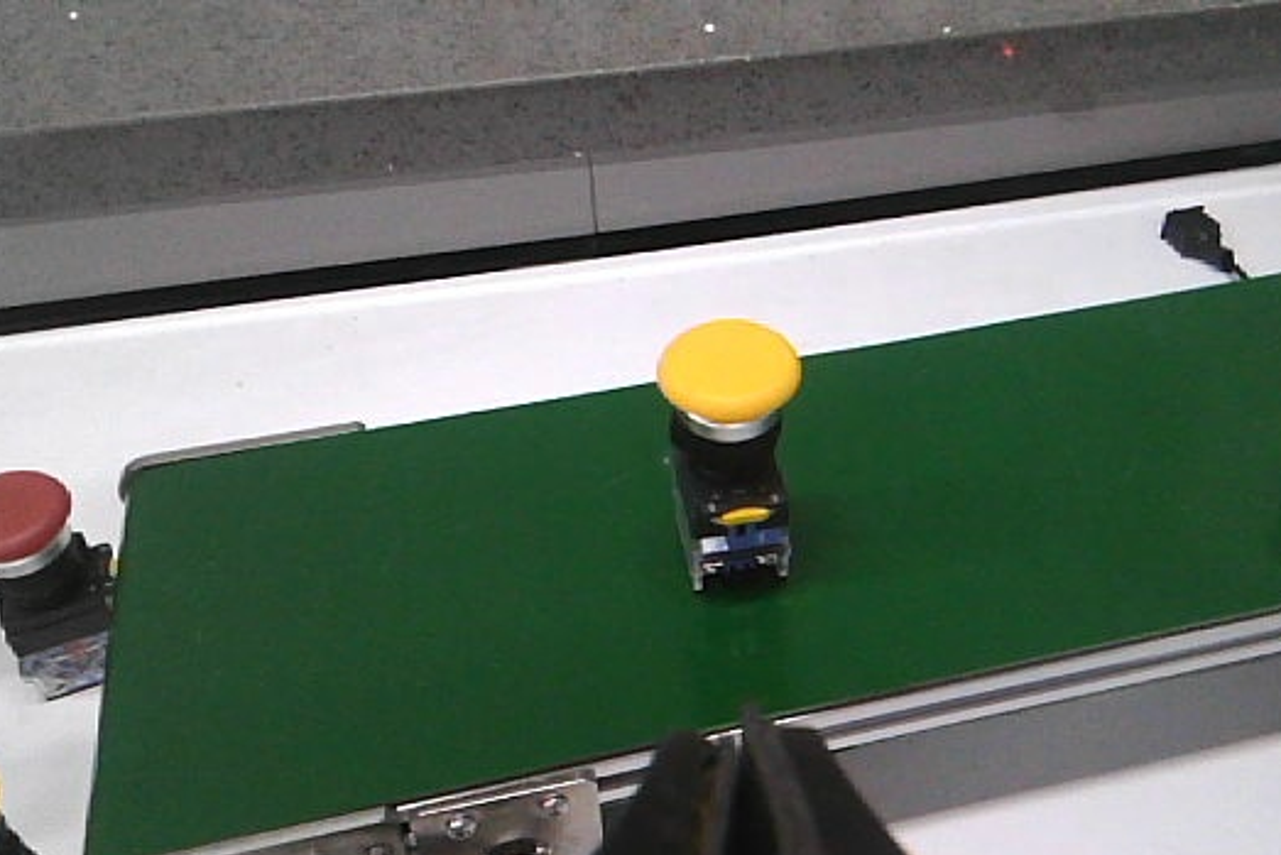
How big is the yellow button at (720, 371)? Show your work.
Actual size ~ 3.6 cm
Opposite edges: (657, 371), (799, 371)
Apparent size = 799 - 657 = 142 px
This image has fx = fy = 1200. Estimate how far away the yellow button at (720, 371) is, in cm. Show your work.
Distance from the camera = focal length * actual size / apparent size = 1200 * 3.6 / 142 = 30.4 cm
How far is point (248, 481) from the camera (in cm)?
39.3
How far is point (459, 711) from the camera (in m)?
0.331
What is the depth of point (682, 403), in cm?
30.2
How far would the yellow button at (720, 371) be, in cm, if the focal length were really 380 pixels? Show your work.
Distance from the camera = focal length * actual size / apparent size = 380 * 3.6 / 142 = 9.6 cm
